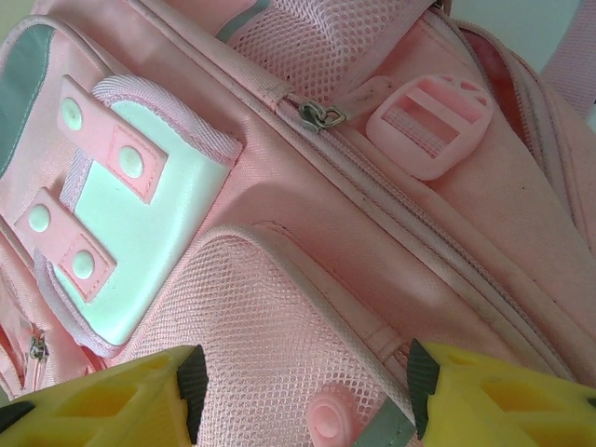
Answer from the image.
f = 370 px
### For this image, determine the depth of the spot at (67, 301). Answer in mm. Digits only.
173

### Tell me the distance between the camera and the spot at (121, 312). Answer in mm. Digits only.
162

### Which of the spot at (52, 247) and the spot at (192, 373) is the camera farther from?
spot at (52, 247)

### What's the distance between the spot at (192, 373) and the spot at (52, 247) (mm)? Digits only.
134

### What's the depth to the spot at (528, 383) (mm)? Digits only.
68

